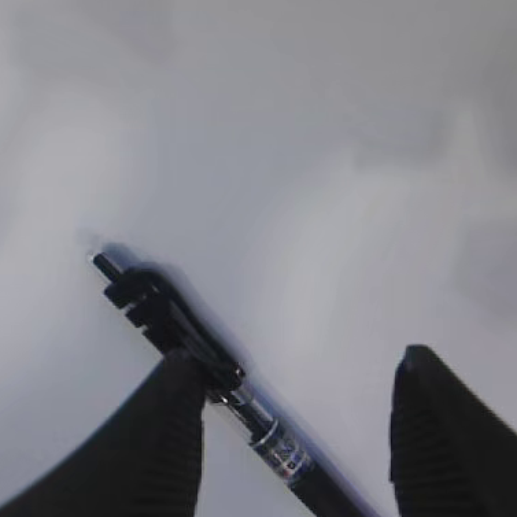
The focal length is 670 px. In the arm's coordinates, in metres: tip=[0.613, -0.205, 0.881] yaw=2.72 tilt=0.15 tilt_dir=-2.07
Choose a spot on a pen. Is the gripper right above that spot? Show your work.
Pen: pixel (140, 290)
Where the gripper would land: (282, 231)
Offset right in the picture ≈ -0.044 m
Offset up in the picture ≈ -0.015 m
Picture right, in the arm's axes = (cos(yaw), sin(yaw)) = (cos(2.72), sin(2.72)) = (-0.912, 0.409)
Picture up, in the arm's axes = (-sin(yaw), cos(yaw)) = (-0.409, -0.912)
Move = offset right × picture right + offset up × picture up = -0.044 × (-0.912, 0.409) + (-0.015) × (-0.409, -0.912) = (0.046, -0.004) m
New position = tip + move = (0.613, -0.205) + (0.046, -0.004) = (0.659, -0.209) m
Distance to move = √(0.046² + (-0.004)²) = 0.046 m
Lined up (within 0.02 m)? 0.046 ≥ 0.02, so no
